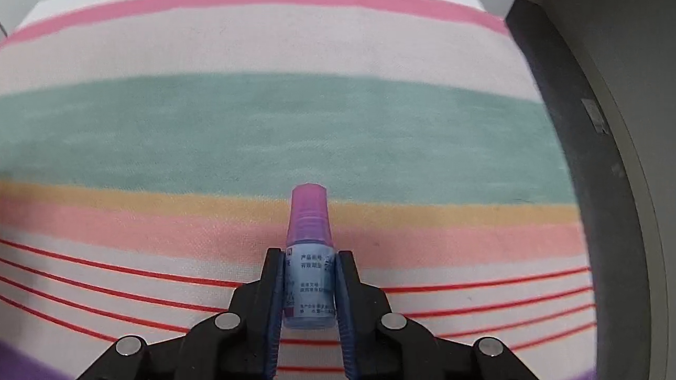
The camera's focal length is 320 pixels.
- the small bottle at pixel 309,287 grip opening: 1.8 centimetres
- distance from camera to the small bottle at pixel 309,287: 10.6 centimetres
